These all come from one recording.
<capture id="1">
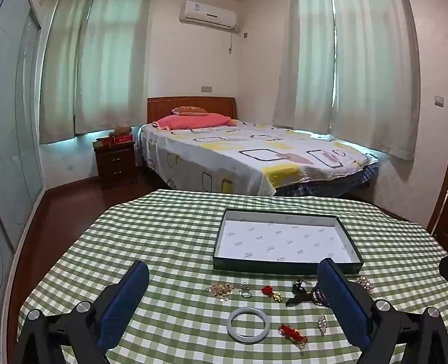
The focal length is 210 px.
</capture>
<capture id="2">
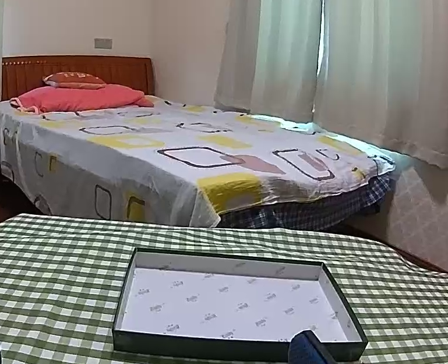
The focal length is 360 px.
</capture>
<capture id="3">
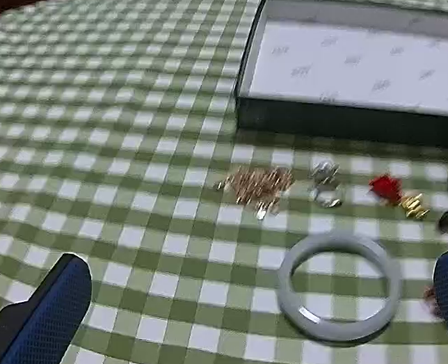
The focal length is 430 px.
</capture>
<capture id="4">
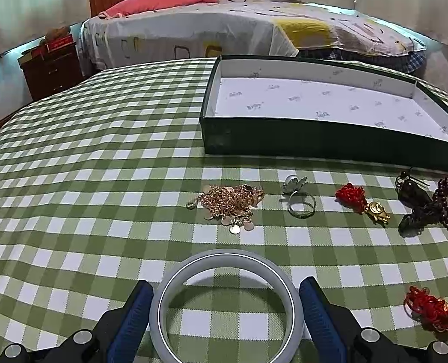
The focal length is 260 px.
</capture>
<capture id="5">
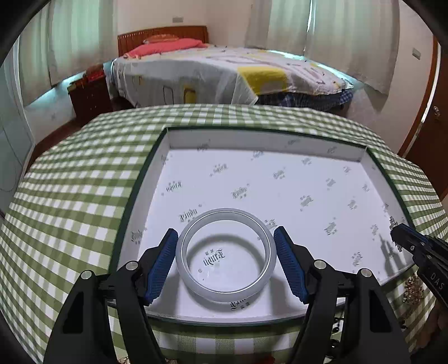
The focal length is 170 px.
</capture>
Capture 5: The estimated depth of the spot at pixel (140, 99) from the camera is 939 mm.
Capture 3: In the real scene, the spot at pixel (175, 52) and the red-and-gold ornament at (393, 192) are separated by 264 mm, point to point.
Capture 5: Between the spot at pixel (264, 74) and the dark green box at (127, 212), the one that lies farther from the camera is the spot at pixel (264, 74).
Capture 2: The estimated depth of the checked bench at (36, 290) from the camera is 457 mm.
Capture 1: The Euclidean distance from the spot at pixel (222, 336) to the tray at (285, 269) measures 189 mm.
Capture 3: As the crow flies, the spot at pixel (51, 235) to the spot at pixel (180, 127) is 134 mm.
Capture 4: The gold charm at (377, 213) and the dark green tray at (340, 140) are 69 mm apart.
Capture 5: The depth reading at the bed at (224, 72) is 402 mm.
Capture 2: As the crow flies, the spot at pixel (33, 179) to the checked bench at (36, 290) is 1233 mm.
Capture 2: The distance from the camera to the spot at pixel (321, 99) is 2068 mm.
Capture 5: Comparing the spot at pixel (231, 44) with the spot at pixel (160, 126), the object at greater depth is the spot at pixel (231, 44).
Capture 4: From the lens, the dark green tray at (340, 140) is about 199 mm away.
